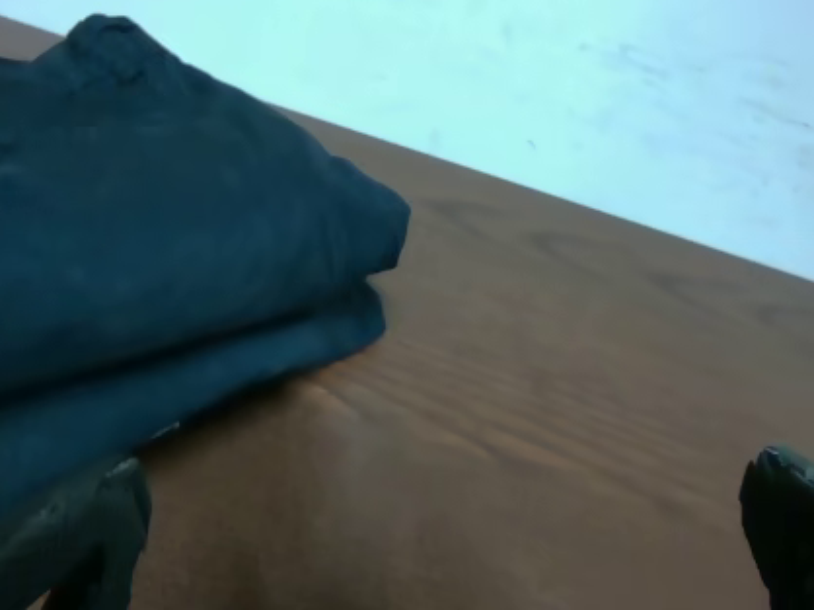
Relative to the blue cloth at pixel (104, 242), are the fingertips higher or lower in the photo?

In the photo, the fingertips appear lower than the blue cloth at pixel (104, 242).

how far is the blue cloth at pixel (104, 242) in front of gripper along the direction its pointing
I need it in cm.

11.3 cm in the pointing direction.

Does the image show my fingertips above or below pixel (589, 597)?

In the image, the fingertips are above pixel (589, 597).

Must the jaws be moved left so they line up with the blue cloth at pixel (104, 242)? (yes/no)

yes

